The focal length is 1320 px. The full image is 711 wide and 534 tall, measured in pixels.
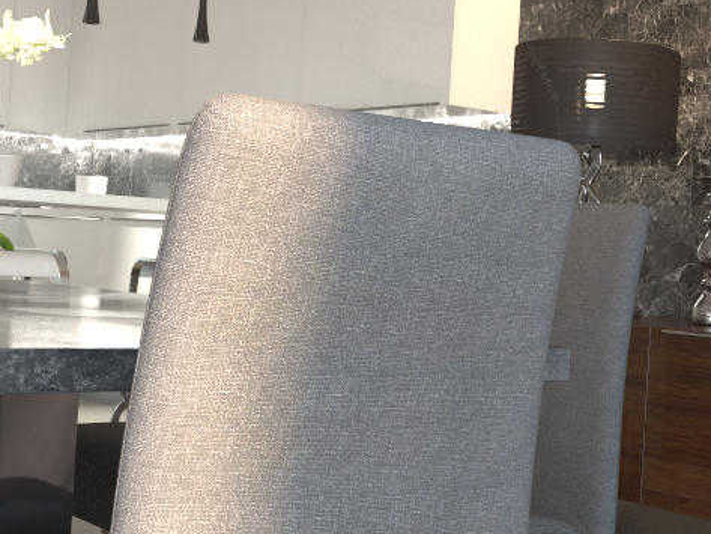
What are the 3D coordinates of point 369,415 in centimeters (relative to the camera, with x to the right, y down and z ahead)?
(1, 12, 103)

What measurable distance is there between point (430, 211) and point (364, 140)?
9cm

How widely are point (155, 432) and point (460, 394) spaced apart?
0.88 feet

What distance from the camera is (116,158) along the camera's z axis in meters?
8.41

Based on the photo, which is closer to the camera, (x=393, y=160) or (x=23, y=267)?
(x=393, y=160)

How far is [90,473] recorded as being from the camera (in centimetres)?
238

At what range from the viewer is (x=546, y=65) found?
444 cm

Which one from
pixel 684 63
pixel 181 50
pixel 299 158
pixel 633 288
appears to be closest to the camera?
pixel 299 158

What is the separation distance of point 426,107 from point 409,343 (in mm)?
4458

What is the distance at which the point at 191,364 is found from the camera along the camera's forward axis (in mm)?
937

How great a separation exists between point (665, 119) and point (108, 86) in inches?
165

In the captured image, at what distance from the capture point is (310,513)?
3.31 feet

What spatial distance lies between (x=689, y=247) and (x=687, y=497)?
1203 mm

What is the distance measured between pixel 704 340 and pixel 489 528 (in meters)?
2.76

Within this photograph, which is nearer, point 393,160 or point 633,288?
point 393,160

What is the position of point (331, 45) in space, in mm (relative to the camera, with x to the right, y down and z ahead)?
(-102, -992, 5968)

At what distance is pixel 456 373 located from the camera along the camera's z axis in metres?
1.07

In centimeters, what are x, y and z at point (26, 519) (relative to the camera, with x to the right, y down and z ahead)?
(-38, 29, 157)

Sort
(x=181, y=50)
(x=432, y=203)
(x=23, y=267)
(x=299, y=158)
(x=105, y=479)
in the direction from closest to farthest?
1. (x=299, y=158)
2. (x=432, y=203)
3. (x=105, y=479)
4. (x=23, y=267)
5. (x=181, y=50)

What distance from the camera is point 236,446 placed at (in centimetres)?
97

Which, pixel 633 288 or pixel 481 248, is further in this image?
pixel 633 288

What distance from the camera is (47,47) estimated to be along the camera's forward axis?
209 centimetres

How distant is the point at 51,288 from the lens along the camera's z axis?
2532 millimetres
